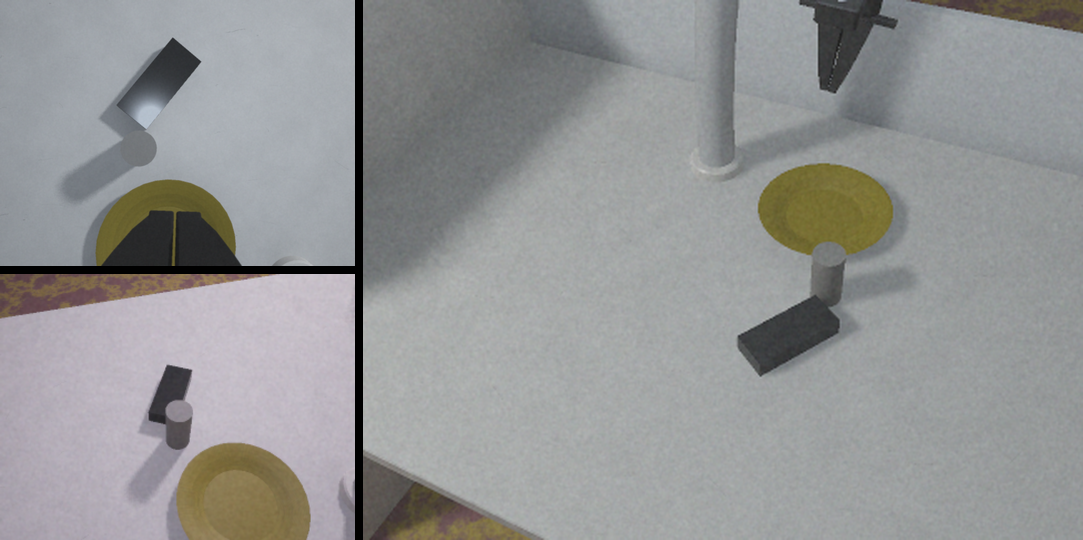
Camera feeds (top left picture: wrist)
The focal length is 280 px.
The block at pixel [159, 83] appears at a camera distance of 415 mm.
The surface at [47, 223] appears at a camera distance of 423 mm.
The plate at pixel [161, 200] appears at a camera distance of 434 mm.
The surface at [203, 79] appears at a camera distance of 451 mm.
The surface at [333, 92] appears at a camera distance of 476 mm.
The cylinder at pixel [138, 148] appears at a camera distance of 352 mm.
